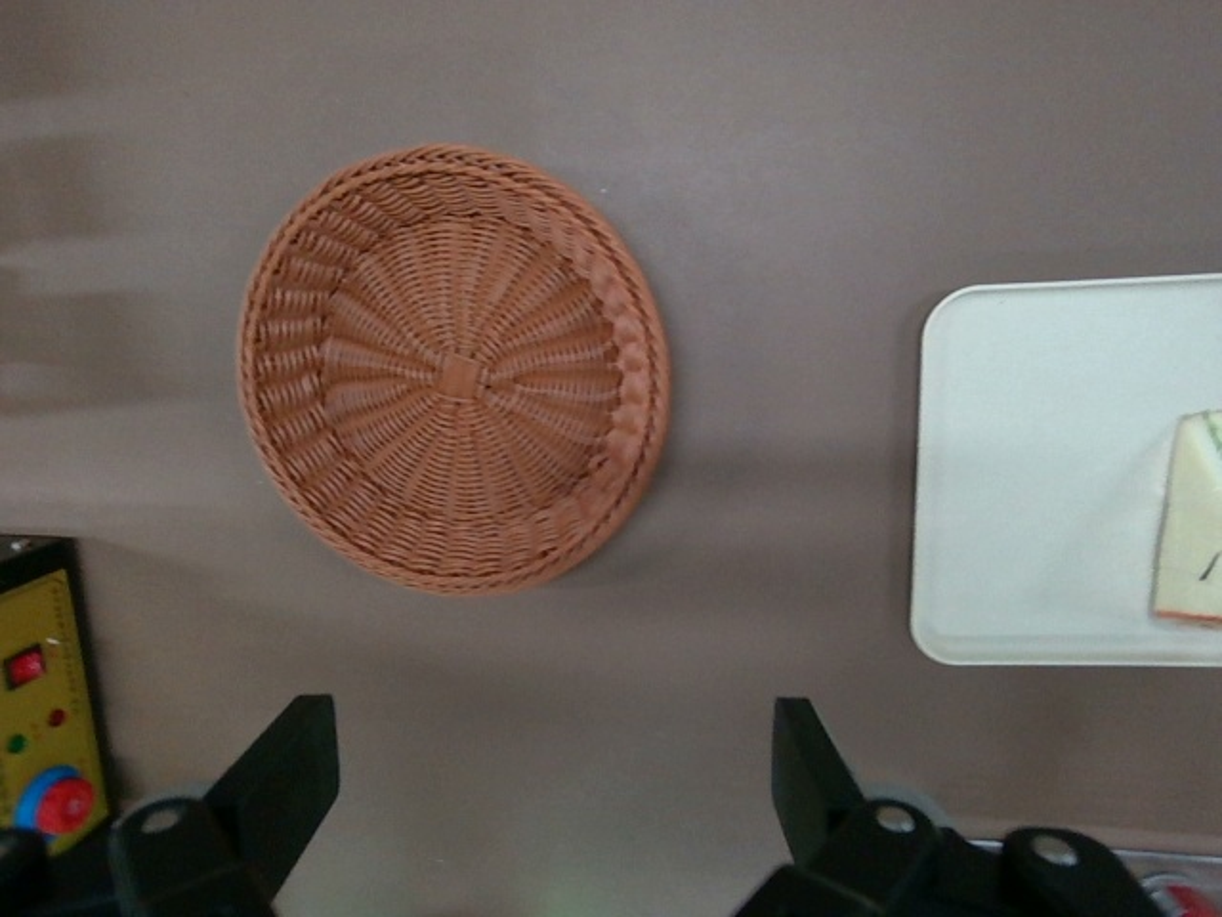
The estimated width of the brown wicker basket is 29 centimeters.
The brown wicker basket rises 6 centimeters from the table.
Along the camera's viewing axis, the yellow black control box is 58 centimeters out.
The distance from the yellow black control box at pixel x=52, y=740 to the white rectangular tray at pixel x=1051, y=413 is 78 centimeters.
